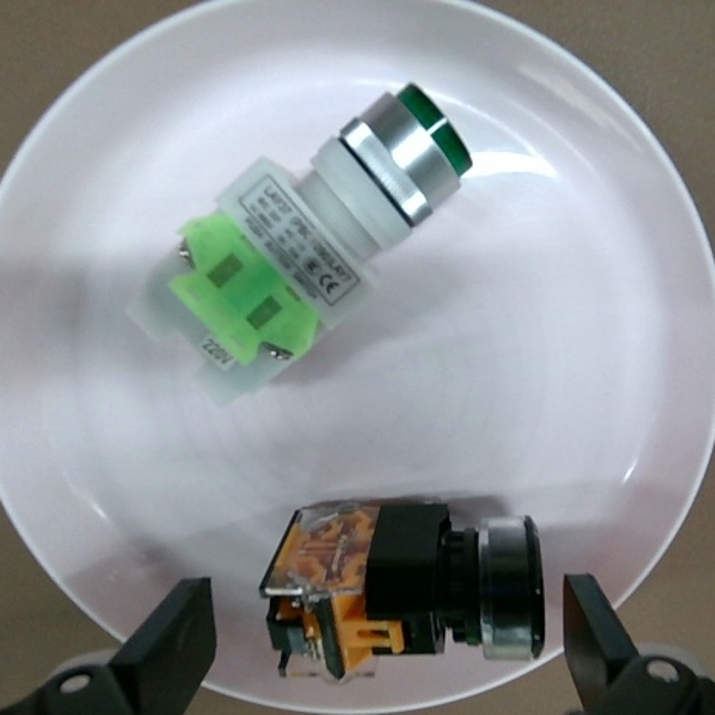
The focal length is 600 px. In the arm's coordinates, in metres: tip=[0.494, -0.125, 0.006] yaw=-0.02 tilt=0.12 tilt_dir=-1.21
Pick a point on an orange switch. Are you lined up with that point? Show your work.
Orange switch: at (401, 589)
Where the gripper would land: (387, 586)
Error right in the picture ≈ 0.004 m
Error up in the picture ≈ 0.012 m
Picture right, in the arm's axes = (cos(yaw), sin(yaw)) = (cos(-0.02), sin(-0.02)) = (1.000, -0.020)
Picture up, in the arm's axes = (-sin(yaw), cos(yaw)) = (0.020, 1.000)
Move = error right · picture right + error up · picture up = 0.004 · (1.000, -0.020) + 0.012 · (0.020, 1.000) = (0.004, 0.012) m
Goal = tip + move = (0.494, -0.125) + (0.004, 0.012) = (0.498, -0.113) m
Distance to move = √(0.004² + 0.012²) = 0.013 m
Lined up (within 0.02 m)? 0.013 < 0.02, so yes
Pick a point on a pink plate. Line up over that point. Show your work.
Pink plate: at (623, 307)
Where the gripper would land: (387, 586)
Error right in the picture ≈ 0.064 m
Error up in the picture ≈ 0.075 m
Picture right, in the arm's axes = (cos(yaw), sin(yaw)) = (cos(-0.02), sin(-0.02)) = (1.000, -0.020)
Picture up, in the arm's axes = (-sin(yaw), cos(yaw)) = (0.020, 1.000)
Move = error right · picture right + error up · picture up = 0.064 · (1.000, -0.020) + 0.075 · (0.020, 1.000) = (0.066, 0.074) m
Goal = tip + move = (0.494, -0.125) + (0.066, 0.074) = (0.560, -0.051) m
Distance to move = √(0.066² + 0.074²) = 0.099 m
Lined up to begin with (within 0.02 m)? 0.099 ≥ 0.02, so no
